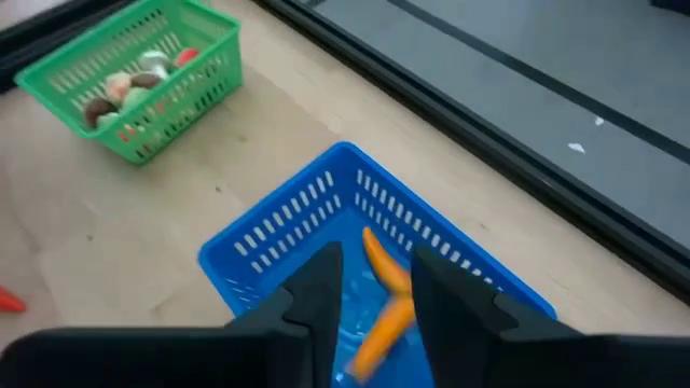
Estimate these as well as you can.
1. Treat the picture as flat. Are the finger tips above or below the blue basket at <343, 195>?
Below.
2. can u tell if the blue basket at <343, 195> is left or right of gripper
Left.
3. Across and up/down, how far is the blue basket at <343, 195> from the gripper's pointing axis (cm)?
Left: 1.2 cm; down: 3.1 cm.
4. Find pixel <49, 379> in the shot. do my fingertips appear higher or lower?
Higher.
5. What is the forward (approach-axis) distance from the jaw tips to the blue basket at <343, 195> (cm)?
Around 13.4 cm.
